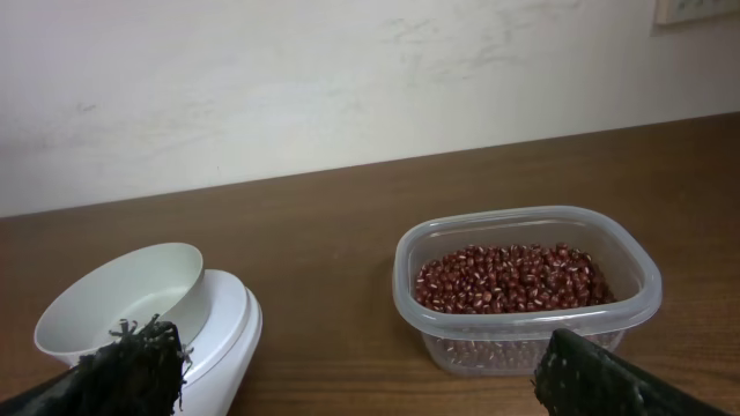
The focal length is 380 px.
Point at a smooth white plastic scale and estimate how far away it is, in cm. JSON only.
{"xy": [224, 342], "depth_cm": 28.6}
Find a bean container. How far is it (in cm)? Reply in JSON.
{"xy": [479, 344], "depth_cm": 23.2}
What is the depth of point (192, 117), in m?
0.61
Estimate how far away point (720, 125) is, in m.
0.52
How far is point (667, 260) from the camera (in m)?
0.32
